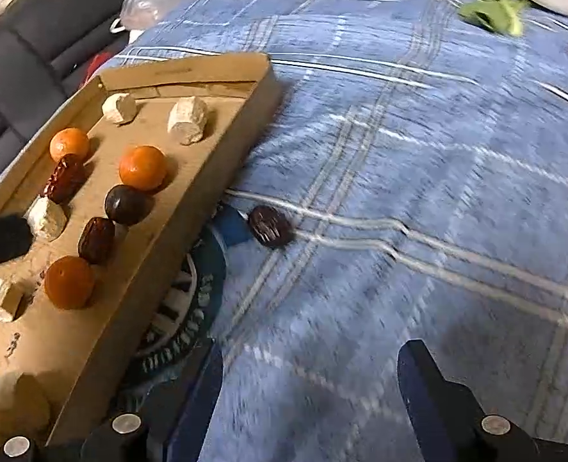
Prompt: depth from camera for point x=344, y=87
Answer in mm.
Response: 278 millimetres

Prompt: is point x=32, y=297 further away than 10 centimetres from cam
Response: yes

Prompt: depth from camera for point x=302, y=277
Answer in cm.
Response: 19.8 centimetres

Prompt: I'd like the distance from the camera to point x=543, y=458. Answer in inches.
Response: 2.3 inches

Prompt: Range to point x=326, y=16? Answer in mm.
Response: 321 millimetres

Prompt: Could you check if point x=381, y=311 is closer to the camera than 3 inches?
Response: no

